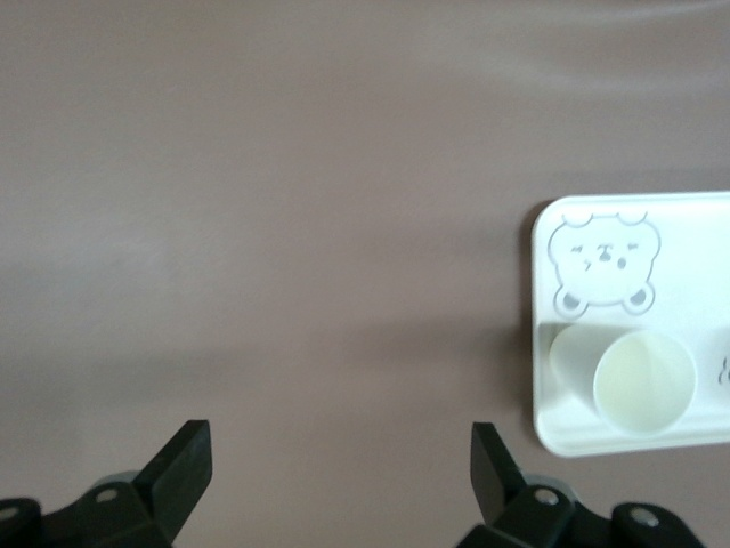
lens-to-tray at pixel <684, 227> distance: 38.4 cm
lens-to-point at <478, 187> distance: 36.6 cm
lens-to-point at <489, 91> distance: 36.2 cm
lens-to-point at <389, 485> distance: 37.7 cm
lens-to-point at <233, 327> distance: 35.5 cm
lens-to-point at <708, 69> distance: 38.0 cm
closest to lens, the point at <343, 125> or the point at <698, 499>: the point at <343, 125>
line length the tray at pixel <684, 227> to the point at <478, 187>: 19.0 cm
